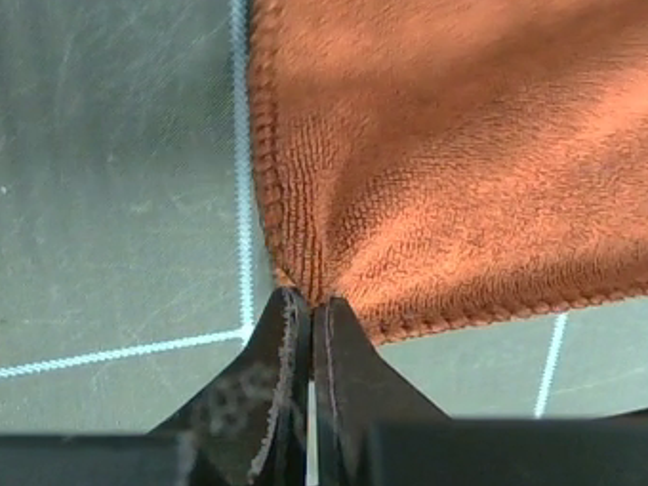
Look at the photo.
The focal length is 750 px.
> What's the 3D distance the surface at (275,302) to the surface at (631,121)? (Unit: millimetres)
117
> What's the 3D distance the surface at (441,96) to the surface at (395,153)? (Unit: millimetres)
18
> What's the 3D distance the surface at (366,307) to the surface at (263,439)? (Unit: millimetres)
116
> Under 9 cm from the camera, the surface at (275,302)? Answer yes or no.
No
